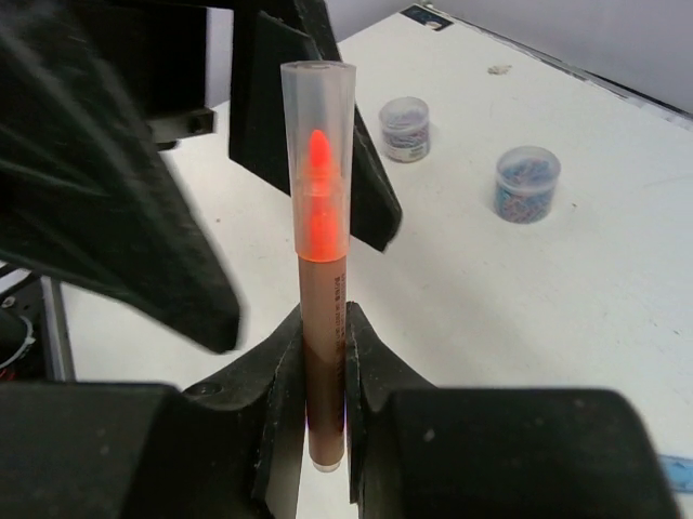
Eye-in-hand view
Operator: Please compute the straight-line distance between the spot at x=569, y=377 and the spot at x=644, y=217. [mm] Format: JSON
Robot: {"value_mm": 190}
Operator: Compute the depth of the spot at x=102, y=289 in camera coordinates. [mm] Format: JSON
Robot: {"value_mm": 93}
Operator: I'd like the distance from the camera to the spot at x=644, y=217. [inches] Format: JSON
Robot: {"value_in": 16.2}
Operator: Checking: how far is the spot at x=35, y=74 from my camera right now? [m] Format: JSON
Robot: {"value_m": 0.070}
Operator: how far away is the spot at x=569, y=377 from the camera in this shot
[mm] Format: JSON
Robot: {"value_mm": 341}
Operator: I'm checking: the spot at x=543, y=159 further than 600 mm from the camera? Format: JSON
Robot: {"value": false}
